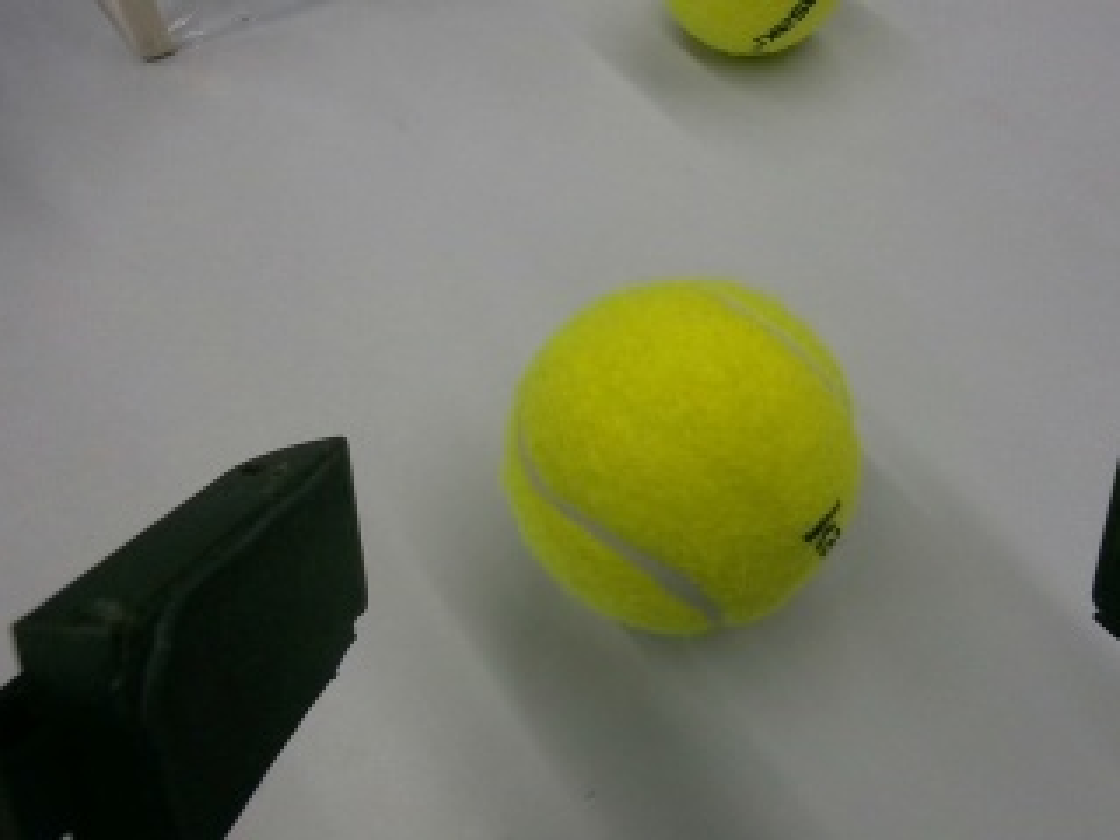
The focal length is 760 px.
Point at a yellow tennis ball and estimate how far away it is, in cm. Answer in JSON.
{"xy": [684, 460], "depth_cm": 11.4}
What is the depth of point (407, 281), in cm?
20.7
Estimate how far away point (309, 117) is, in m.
0.237
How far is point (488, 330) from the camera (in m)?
0.200
